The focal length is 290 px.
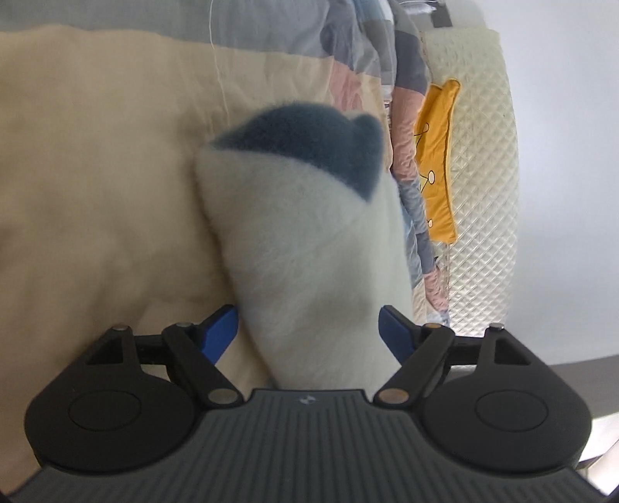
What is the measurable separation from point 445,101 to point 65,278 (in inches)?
44.33

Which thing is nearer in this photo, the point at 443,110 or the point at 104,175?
the point at 104,175

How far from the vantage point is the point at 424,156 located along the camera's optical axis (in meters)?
0.923

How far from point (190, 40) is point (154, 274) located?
0.480 feet

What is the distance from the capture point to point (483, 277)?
1.211 meters

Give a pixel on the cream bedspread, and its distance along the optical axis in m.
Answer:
(96, 173), 0.096 m

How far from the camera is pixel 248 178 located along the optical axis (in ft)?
0.459

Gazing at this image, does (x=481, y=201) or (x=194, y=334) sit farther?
(x=481, y=201)

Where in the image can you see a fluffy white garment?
[309, 247]

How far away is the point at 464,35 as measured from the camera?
84.7 centimetres

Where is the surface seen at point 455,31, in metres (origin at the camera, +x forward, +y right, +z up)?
(0.854, 0.608, 0.886)

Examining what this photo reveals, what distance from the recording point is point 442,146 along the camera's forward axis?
0.966 metres

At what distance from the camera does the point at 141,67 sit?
0.363 feet

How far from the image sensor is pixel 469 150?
1031mm

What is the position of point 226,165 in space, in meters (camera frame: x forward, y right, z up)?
(0.141, -0.043, 0.039)

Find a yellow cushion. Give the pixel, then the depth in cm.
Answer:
[436,155], 96.9 cm

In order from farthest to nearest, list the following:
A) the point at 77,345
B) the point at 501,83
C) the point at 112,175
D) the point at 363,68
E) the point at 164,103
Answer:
1. the point at 501,83
2. the point at 363,68
3. the point at 164,103
4. the point at 112,175
5. the point at 77,345

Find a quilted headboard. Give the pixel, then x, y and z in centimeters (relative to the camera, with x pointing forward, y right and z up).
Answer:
[479,173], at (105.2, 71.8, 28.9)

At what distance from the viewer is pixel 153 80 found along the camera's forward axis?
119 mm

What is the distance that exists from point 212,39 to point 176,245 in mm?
146

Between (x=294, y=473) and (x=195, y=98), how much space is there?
7.20 inches
